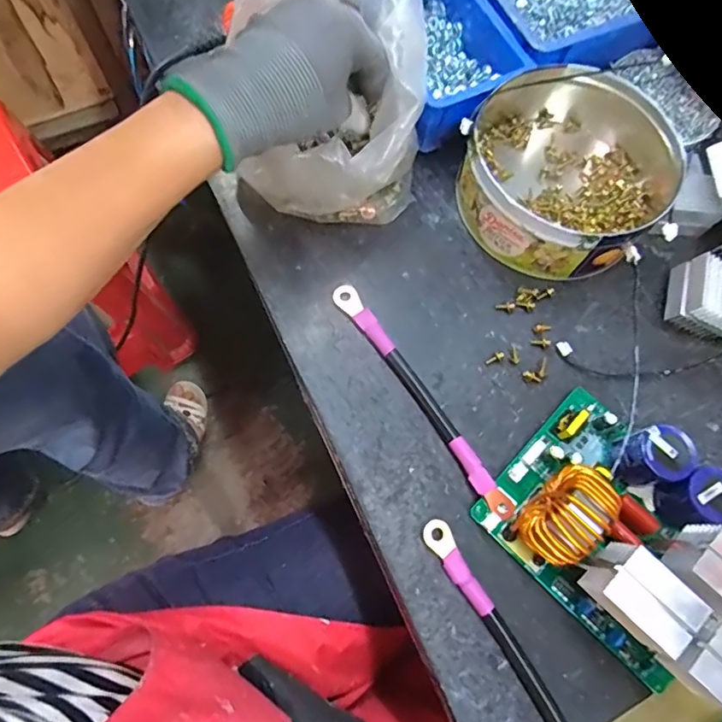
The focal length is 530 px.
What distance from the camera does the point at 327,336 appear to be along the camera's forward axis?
38.4 centimetres

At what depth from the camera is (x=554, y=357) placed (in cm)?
38.5

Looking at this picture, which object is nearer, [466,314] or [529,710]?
[529,710]

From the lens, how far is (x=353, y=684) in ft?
1.61

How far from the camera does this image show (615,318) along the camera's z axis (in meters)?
0.40

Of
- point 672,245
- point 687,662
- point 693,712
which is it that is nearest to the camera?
point 687,662

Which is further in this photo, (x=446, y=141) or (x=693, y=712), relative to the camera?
(x=446, y=141)

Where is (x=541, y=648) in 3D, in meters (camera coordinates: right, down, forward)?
(0.111, 0.177, 0.325)

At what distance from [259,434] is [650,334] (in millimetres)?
859

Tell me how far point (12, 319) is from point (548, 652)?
36.8 centimetres

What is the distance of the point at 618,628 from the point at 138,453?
25.87 inches

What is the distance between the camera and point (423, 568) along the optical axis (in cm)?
33.5

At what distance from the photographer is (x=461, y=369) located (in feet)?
1.25

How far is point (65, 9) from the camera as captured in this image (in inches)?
40.25

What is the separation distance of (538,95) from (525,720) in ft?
1.48

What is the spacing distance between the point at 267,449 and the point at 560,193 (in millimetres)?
836

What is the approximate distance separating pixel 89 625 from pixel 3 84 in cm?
119.9

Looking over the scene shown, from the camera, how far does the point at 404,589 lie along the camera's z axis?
33.2cm

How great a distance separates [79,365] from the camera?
1.701 ft

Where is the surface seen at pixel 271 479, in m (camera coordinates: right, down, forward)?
(-0.187, 0.247, 1.099)

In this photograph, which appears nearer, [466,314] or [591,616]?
[591,616]

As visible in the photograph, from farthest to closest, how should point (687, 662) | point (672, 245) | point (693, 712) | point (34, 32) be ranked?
point (34, 32) > point (672, 245) > point (693, 712) > point (687, 662)

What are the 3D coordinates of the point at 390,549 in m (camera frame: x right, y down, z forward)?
(0.019, 0.121, 0.339)
